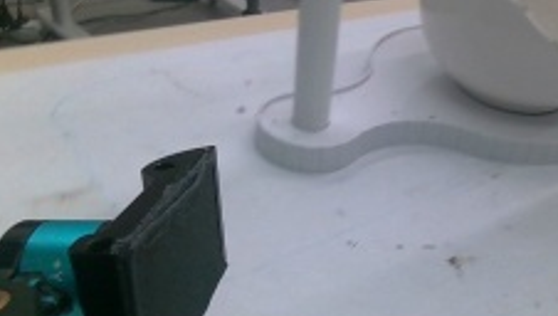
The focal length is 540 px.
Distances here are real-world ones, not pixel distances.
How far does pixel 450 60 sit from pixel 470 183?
76 millimetres

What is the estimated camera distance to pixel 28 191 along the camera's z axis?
0.263m

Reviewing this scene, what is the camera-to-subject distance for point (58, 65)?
14.24 inches

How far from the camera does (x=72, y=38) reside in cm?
171.8

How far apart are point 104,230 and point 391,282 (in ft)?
0.548

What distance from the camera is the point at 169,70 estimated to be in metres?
0.366

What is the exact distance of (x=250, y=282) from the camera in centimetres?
22.1

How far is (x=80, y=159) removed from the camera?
0.284m

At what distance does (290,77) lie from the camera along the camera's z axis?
14.35 inches

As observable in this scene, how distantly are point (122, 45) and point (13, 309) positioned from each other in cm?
34.7

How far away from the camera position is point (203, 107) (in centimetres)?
33.0

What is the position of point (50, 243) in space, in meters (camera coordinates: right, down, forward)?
(-0.032, 0.012, 0.081)

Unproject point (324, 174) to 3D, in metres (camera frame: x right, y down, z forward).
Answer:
(0.025, 0.009, 0.281)

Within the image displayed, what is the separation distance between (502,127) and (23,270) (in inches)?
10.90

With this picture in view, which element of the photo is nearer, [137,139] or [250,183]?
[250,183]

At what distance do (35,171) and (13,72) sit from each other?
10.6cm

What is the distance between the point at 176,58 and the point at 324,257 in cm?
20.3

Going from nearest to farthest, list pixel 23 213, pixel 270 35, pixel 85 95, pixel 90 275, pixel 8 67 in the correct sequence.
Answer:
pixel 90 275 < pixel 23 213 < pixel 85 95 < pixel 8 67 < pixel 270 35

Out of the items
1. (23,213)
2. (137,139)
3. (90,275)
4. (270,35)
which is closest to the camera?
(90,275)

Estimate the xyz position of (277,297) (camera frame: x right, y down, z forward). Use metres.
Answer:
(0.000, 0.056, 0.215)

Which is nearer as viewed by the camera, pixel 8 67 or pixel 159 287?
pixel 159 287

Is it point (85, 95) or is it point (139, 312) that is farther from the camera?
point (85, 95)

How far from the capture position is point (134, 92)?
13.39 inches
